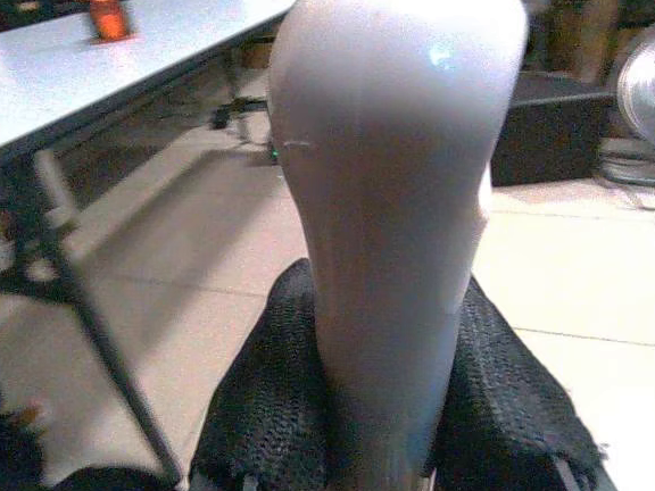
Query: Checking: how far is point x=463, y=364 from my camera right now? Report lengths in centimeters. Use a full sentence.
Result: The depth of point x=463, y=364 is 6.4 centimeters.
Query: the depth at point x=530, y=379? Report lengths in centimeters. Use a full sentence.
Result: The estimated depth of point x=530, y=379 from the camera is 6.2 centimeters.
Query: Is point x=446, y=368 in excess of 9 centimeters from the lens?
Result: no
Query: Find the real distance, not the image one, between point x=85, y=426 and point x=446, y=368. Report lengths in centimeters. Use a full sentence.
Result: The 3D distance between point x=85, y=426 and point x=446, y=368 comes to 100.4 centimeters.
